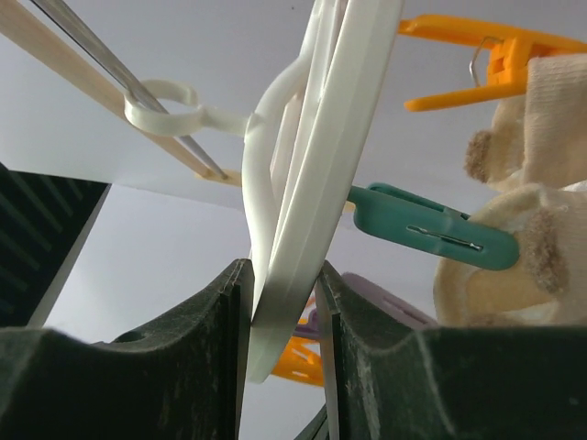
the spot at pixel (436, 136) camera distance = 24.8 inches
distance from camera to the spot at pixel (517, 18) = 17.7 inches
measured distance the spot at pixel (53, 281) to the spot at pixel (517, 18) = 116.3 inches
the spot at pixel (436, 136) → the spot at pixel (164, 229) length = 26.1 inches
Euclidean the spot at pixel (212, 83)–the spot at pixel (190, 283) = 18.3 inches
distance from camera to the spot at pixel (190, 283) = 33.2 inches
distance from camera to the spot at pixel (53, 281) = 99.0 inches
the spot at pixel (64, 21) depth (from camera) = 6.5 inches
